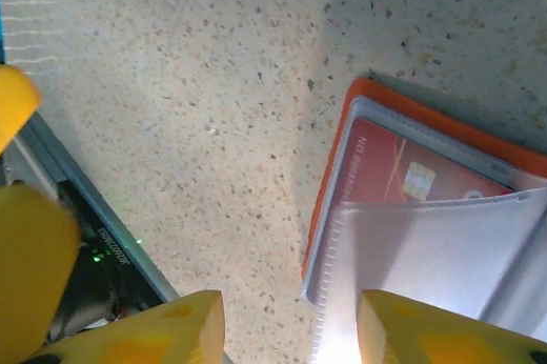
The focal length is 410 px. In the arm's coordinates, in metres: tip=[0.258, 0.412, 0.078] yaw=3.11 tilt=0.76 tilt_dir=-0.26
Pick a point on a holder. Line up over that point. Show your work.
Holder: at (451, 206)
Going straight down, the gripper lands at: (423, 215)
Error right in the picture ~ 0.017 m
Error up in the picture ~ 0.015 m
Picture right, in the arm's axes = (cos(yaw), sin(yaw)) = (cos(3.11), sin(3.11)) = (-1.000, 0.032)
Picture up, in the arm's axes = (-sin(yaw), cos(yaw)) = (-0.032, -1.000)
Move = error right * picture right + error up * picture up = 0.017 * (-1.000, 0.032) + 0.015 * (-0.032, -1.000) = (-0.017, -0.014) m
New position = tip + move = (0.258, 0.412) + (-0.017, -0.014) = (0.241, 0.398) m
Length of the move = sqrt((-0.017)**2 + (-0.014)**2) = 0.022 m
Lined up already (within 0.02 m)? 0.022 >= 0.02, so no
